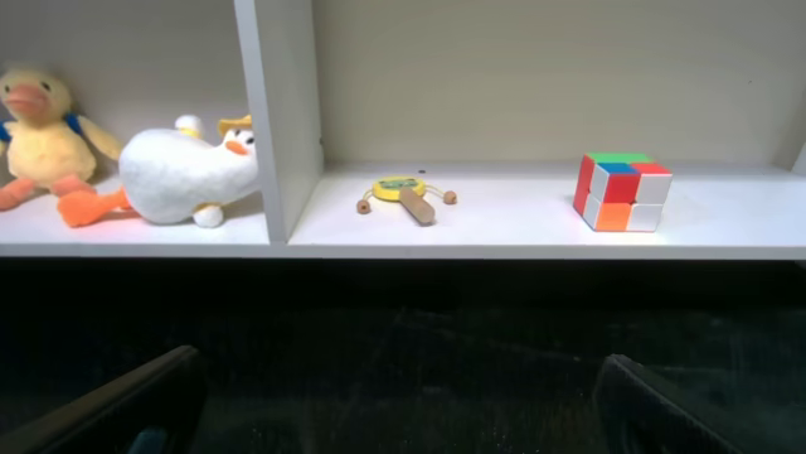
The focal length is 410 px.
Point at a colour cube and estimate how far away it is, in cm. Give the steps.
Location: (622, 184)
Edge pixels: (621, 231), (623, 155)
Size in the image = √((623 − 621)² + (231 − 155)²) = 76 px
Physical size ≈ 6.4 cm
Depth = focal length × physical size ÷ size in the image = 410 × 6.4 ÷ 76 = 34.5 cm
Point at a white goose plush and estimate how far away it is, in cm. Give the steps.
Location: (185, 177)
Edge pixels: (158, 130), (158, 223)
Size in the image = 223 − 130 = 93 px
Physical size ≈ 7.5 cm
Depth = focal length × physical size ÷ size in the image = 410 × 7.5 ÷ 93 = 33.1 cm
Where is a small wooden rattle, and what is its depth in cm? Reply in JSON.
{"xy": [401, 189], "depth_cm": 38.9}
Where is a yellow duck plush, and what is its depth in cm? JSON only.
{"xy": [52, 159], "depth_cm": 38.5}
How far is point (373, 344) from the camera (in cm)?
34.6
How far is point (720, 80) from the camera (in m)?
0.443
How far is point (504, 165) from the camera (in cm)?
47.1
